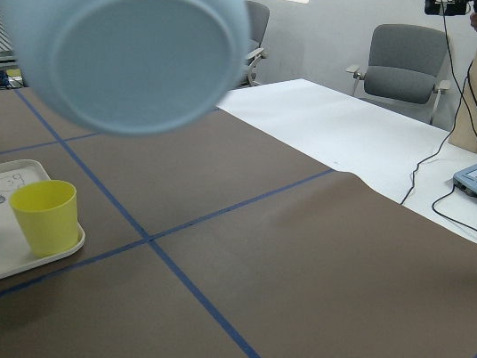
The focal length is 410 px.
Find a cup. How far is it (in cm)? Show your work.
Location: (31, 203)
Edge pixels: (36, 183), (66, 249)
Span in pixels = √((66 − 36)² + (249 − 183)²) = 72 px
Physical span ≈ 9.7 cm
Distance = focal length × physical span / span in pixels = 410 × 9.7 / 72 = 55.2 cm
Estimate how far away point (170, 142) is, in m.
0.884
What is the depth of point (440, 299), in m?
0.527
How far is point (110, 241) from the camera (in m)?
0.587
